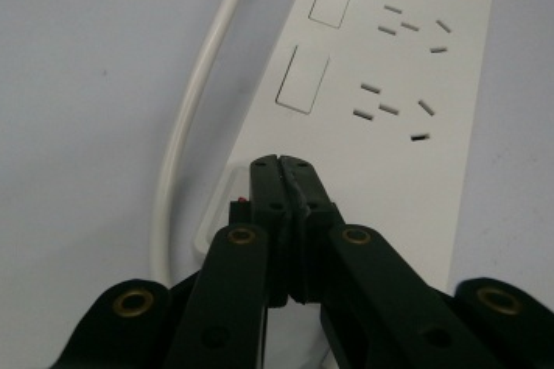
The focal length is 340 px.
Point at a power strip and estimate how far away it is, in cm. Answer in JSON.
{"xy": [363, 105], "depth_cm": 13.0}
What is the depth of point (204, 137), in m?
0.148
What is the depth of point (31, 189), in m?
0.135
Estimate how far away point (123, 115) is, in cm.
14.9
